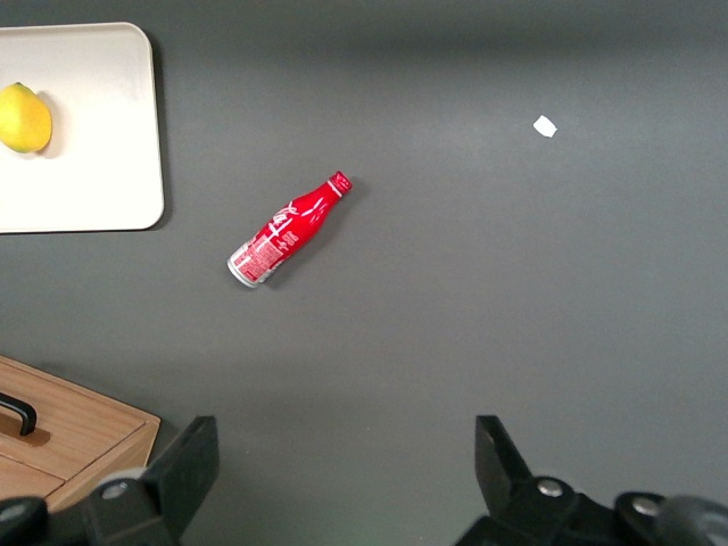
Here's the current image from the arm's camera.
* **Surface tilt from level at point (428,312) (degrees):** 0
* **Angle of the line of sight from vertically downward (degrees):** 6
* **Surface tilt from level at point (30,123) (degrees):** 71
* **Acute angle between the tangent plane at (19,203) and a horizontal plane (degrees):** 1
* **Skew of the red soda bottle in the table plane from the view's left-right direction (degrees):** 42
